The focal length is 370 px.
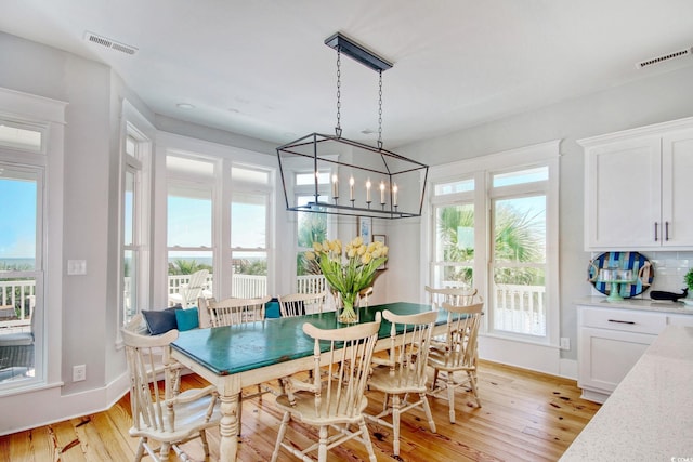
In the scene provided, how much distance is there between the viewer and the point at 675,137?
3035mm

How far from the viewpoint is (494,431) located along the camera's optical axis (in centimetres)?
271

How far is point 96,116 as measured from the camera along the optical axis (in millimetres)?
3135

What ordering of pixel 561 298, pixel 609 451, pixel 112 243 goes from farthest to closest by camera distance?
pixel 561 298 → pixel 112 243 → pixel 609 451

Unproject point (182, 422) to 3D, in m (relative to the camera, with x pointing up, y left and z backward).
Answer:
(-0.98, 0.83, -1.89)

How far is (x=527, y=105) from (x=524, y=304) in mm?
2231

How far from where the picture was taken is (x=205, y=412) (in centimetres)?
202

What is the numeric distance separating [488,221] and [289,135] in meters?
2.83

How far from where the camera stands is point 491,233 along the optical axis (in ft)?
15.0

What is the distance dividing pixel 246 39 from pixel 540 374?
13.9 feet

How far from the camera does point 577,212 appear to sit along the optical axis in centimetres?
383

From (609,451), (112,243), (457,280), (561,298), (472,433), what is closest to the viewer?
(609,451)

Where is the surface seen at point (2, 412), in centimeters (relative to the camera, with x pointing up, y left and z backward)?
(-131, 247, -267)

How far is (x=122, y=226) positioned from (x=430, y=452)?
3199 mm

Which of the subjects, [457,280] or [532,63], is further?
[457,280]

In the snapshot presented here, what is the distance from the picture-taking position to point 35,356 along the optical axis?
9.43 feet

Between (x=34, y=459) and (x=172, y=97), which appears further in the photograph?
(x=172, y=97)

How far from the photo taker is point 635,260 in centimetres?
344

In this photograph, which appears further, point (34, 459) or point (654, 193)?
point (654, 193)

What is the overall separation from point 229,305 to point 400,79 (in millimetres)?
2495

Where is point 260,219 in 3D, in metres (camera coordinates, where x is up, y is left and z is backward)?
(0.17, 1.20, -5.15)

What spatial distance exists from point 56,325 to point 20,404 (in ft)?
1.91

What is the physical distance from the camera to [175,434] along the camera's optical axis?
1755 mm
